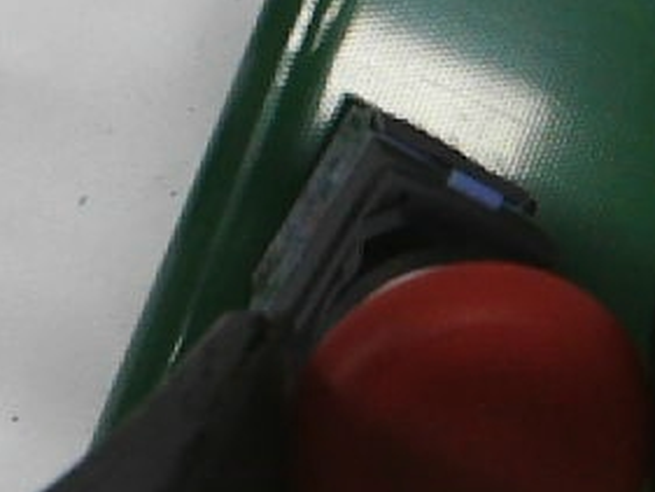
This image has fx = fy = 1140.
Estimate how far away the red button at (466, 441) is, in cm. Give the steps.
Actual size ≈ 3.7 cm
Edges: (297, 441), (644, 441)
Size in pixels = 644 − 297 = 347 px
Depth = focal length × actual size / size in pixels = 1140 × 3.7 / 347 = 12.2 cm
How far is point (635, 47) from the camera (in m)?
0.19
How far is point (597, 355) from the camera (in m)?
0.12
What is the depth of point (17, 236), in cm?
24.4
